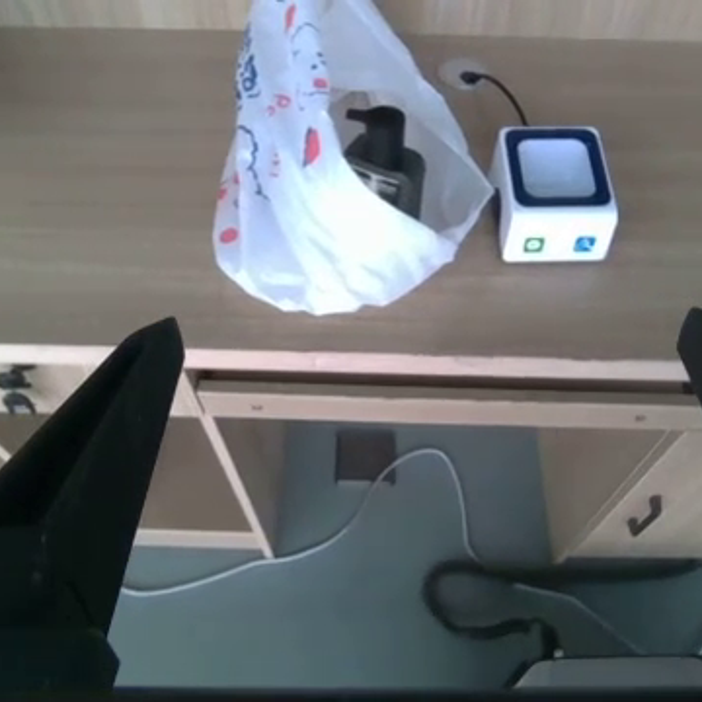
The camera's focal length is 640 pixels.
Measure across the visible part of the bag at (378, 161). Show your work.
Actual size: about 21.3 cm
Edge pixels: (233, 142), (482, 176)
Apparent size = sqrt((482 - 233)^2 + (176 - 142)^2) = 251 px
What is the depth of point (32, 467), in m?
0.087
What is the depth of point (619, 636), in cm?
109.5
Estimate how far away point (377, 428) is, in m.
1.276
